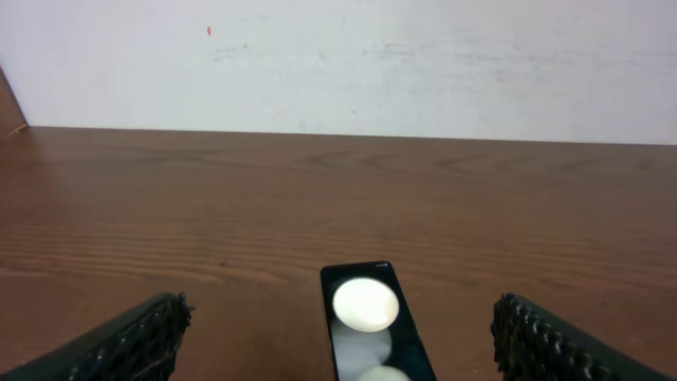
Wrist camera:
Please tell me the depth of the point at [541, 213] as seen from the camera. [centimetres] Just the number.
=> 42.4
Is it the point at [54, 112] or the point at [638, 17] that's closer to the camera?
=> point at [638, 17]
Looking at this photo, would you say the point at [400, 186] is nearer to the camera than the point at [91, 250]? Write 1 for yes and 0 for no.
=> 0
